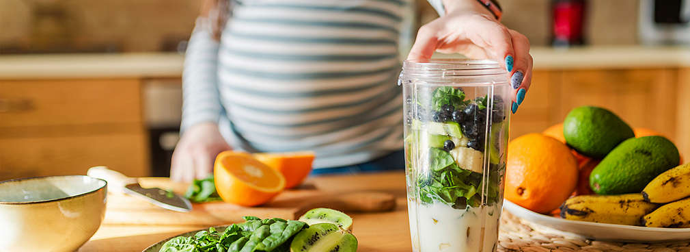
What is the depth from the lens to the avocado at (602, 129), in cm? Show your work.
Edges: (562, 132), (634, 132)
Actual size across the line of sight: about 8.1 cm
Size in pixels = 634 - 562 = 72 px
Focal length: about 530 px
Distance from the camera = focal length * actual size / size in pixels = 530 * 8.1 / 72 = 59.6 cm
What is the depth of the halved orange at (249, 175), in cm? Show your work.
Edges: (213, 179), (285, 180)
Actual size across the line of sight: about 9.3 cm
Size in pixels = sqrt((285 - 213)^2 + (180 - 179)^2) = 72 px
Distance from the camera = focal length * actual size / size in pixels = 530 * 9.3 / 72 = 68.5 cm
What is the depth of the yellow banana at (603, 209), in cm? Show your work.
Edges: (560, 208), (656, 208)
Actual size across the line of sight: about 10.0 cm
Size in pixels = 656 - 560 = 96 px
Distance from the camera = focal length * actual size / size in pixels = 530 * 10.0 / 96 = 55.2 cm
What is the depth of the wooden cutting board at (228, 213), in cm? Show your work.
Edges: (108, 200), (395, 207)
Actual size across the line of sight: about 37.4 cm
Size in pixels = sqrt((395 - 108)^2 + (207 - 200)^2) = 287 px
Distance from the camera = focal length * actual size / size in pixels = 530 * 37.4 / 287 = 69.1 cm
